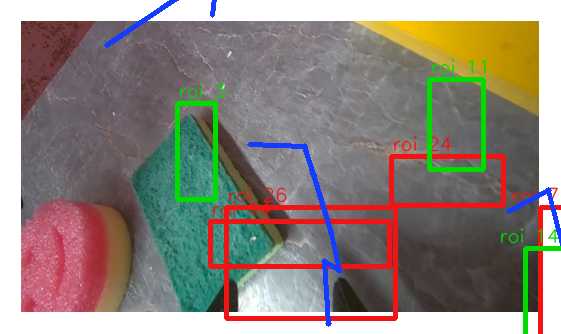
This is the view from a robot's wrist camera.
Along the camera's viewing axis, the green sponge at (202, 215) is 160 millimeters out.
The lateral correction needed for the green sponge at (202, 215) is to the left.
